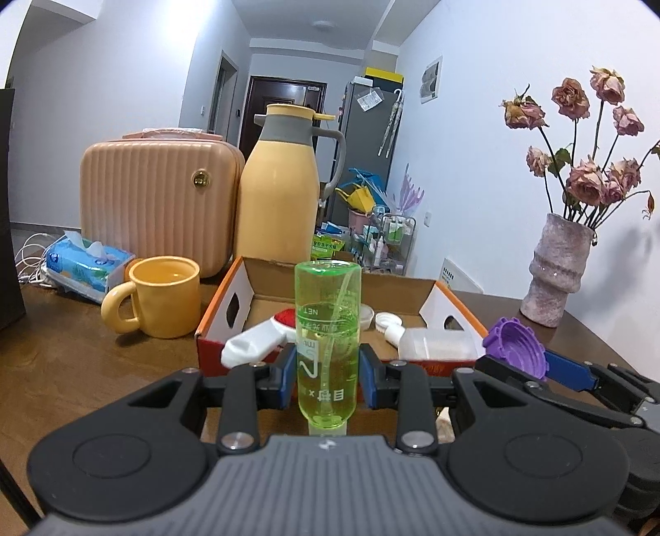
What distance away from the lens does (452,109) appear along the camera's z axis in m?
1.594

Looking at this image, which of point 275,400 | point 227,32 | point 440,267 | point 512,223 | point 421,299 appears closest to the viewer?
point 275,400

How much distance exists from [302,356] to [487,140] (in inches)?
58.66

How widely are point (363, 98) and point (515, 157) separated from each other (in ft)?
6.888

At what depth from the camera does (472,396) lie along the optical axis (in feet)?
0.254

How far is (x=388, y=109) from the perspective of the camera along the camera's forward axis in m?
2.698

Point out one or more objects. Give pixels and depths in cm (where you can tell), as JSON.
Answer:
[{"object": "clear plastic container", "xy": [437, 344]}, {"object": "clear green bottle", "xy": [327, 330]}, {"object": "purple cap", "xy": [516, 346], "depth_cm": 18.5}, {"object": "peach case", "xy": [157, 206], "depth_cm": 43.8}, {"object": "tissue pack", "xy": [87, 268], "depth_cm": 34.7}, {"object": "open orange-rimmed cardboard box", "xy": [417, 289], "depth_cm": 50.4}]

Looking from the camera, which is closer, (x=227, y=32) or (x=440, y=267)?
(x=440, y=267)

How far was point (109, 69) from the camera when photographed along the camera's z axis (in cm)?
187.5

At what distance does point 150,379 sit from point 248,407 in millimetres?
273

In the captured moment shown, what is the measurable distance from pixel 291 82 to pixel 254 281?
15.082 ft

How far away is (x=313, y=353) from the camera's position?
134mm

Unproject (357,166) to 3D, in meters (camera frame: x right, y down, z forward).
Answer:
(0.276, -1.074, 2.900)

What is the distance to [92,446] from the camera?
4.4cm

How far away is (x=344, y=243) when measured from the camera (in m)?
2.773

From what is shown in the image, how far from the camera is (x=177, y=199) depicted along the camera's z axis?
17.28 inches

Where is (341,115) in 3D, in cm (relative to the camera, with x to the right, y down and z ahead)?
(13.1, -163.6, 285.8)

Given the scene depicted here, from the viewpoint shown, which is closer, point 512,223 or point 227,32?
point 512,223
